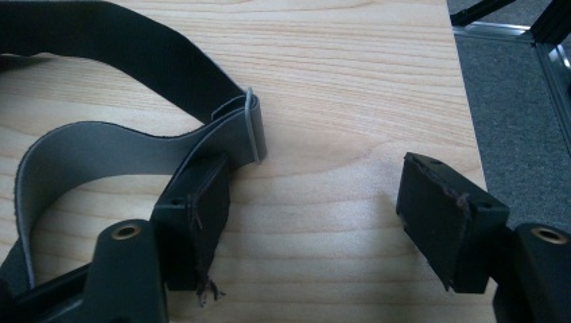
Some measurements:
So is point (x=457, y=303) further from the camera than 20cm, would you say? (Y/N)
N

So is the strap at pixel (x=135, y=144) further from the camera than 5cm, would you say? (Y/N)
Y

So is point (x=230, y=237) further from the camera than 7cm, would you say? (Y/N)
Y

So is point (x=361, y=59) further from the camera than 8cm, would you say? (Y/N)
Y

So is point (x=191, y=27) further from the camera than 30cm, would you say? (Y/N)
N

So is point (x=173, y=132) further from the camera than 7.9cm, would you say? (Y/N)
Y

